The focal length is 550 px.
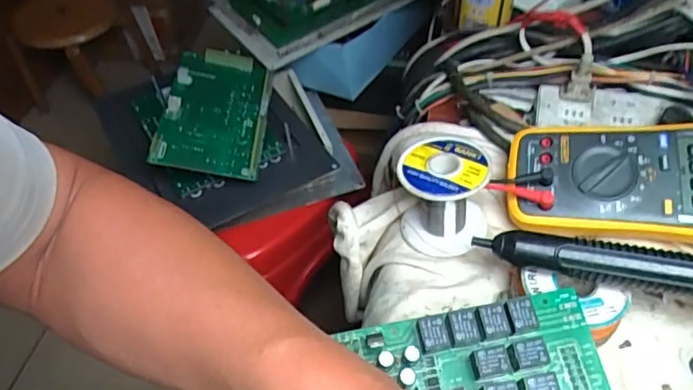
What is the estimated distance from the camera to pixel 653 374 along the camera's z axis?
34.1 centimetres

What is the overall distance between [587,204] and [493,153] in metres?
0.09

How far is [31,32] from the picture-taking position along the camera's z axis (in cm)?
136.2

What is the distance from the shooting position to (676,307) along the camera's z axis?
14.62 inches

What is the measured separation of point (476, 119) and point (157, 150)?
13.74 inches

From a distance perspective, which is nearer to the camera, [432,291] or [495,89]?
[432,291]

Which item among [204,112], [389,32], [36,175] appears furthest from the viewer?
[389,32]

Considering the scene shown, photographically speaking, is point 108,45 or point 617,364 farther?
point 108,45

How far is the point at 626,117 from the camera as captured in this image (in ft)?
1.63

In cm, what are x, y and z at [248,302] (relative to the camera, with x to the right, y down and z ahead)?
(-4.6, 5.1, 25.6)

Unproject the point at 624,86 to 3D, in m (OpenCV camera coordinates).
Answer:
(0.254, -0.098, 0.497)

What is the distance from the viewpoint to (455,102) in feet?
1.77

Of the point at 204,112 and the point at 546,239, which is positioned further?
the point at 204,112

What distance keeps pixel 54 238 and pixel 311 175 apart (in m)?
0.42

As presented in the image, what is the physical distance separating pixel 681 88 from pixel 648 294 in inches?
8.28

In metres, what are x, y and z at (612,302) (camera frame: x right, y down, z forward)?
(0.168, 0.068, 0.340)

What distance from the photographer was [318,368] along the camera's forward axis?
0.23 m

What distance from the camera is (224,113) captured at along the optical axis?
672mm

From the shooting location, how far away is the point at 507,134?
0.47m

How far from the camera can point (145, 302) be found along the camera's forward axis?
268 mm

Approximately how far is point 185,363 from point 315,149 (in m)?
0.46

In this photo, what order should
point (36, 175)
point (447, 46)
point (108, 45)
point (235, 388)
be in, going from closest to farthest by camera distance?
point (235, 388) → point (36, 175) → point (447, 46) → point (108, 45)

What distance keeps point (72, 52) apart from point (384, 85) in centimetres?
88.1
